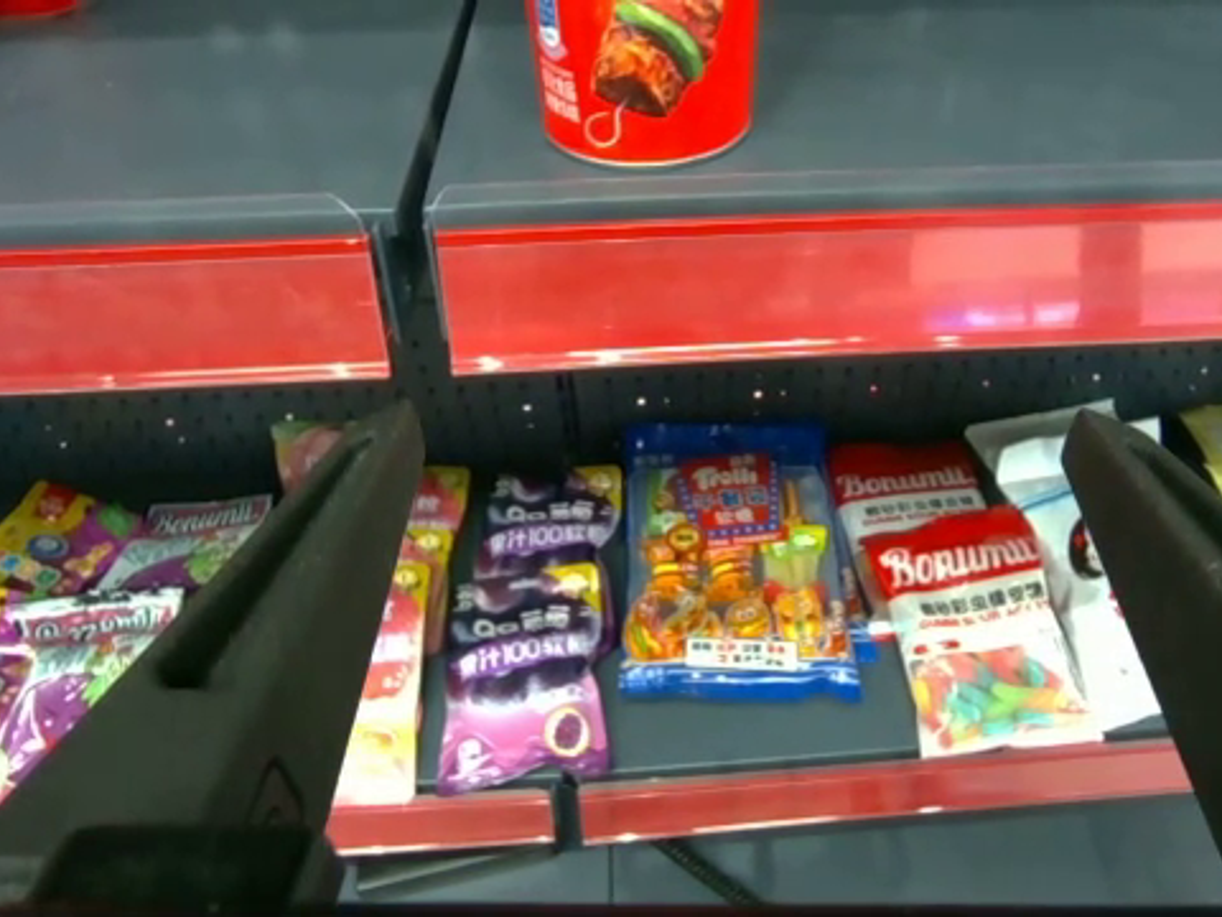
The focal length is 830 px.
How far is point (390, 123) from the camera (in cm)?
28.9
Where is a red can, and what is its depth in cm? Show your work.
Position in the image: (645, 59)
Edges: (540, 82), (752, 82)
Size in the image = 752 - 540 = 212 px
True size ≈ 6.8 cm
Depth = focal length × true size / size in the image = 830 × 6.8 / 212 = 26.6 cm
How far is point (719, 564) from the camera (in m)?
0.600
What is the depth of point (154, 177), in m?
0.273
